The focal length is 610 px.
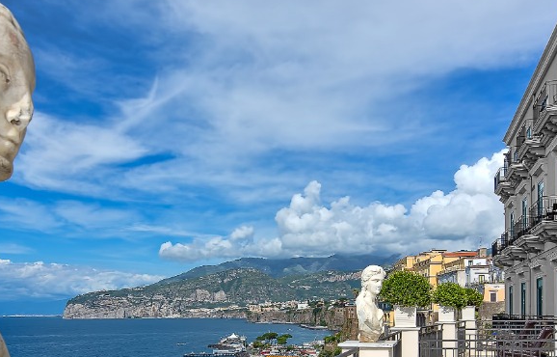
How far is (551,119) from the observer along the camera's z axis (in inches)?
790

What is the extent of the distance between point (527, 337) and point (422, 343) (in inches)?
122

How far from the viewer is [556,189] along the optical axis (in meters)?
21.3

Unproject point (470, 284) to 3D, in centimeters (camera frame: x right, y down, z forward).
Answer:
(1648, 903, 5240)

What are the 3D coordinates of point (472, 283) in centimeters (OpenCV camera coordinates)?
(1679, 903, 5287)

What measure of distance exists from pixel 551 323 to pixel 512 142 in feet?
55.4

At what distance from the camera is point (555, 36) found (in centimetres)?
2094

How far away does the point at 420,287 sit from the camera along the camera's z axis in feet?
78.8

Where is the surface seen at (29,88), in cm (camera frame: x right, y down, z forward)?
(-56, -20, 137)

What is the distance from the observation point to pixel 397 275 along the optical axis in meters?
24.4

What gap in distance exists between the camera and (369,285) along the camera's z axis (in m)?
7.94

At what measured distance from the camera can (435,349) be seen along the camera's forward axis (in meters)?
11.6

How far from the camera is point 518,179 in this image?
2787cm

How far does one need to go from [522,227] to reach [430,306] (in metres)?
5.41

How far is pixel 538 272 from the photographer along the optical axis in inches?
946
